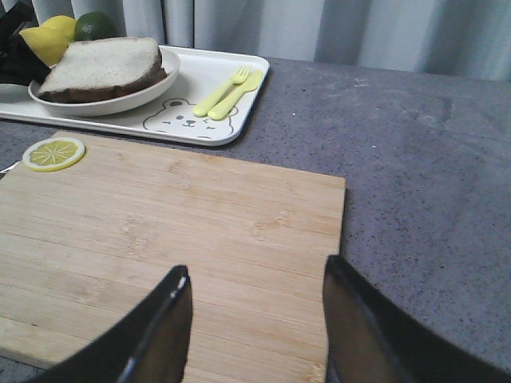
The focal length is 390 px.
### Is the tool tip left of the wooden cutting board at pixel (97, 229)? True or false?
False.

### Is the tool tip left of the plate at pixel (108, 107)? True or false?
False.

### How far does the arm still need to advance before the fingertips are even with the wooden cutting board? No need to be exact.
About 199 mm.

### Along the approach direction, how far must the gripper still advance to reach the plate at pixel (108, 107)? No need to be exact.
Around 376 mm forward.

